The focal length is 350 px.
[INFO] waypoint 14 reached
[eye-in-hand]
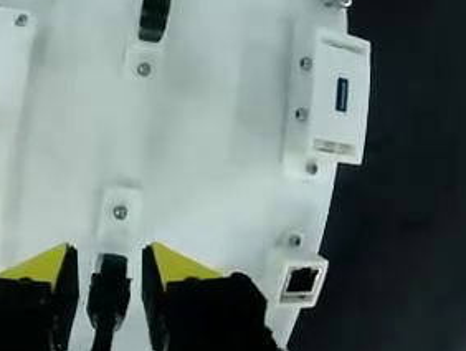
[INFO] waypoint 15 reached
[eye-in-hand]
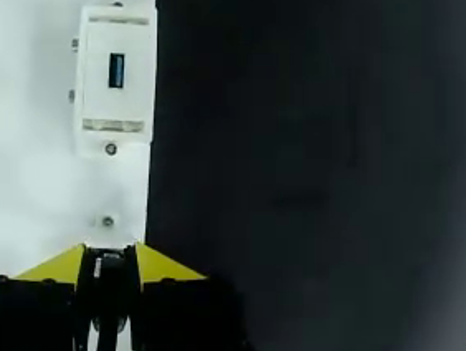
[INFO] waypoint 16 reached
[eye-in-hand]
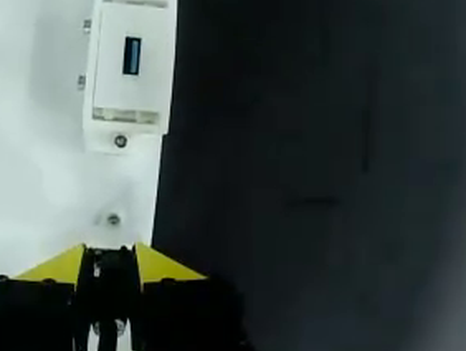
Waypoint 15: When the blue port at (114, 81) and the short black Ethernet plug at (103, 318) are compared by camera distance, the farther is the blue port.
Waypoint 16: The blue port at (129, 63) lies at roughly 104 millimetres from the camera.
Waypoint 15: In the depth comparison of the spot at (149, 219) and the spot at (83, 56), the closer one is the spot at (83, 56).
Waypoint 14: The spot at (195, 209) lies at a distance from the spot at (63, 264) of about 62 millimetres.
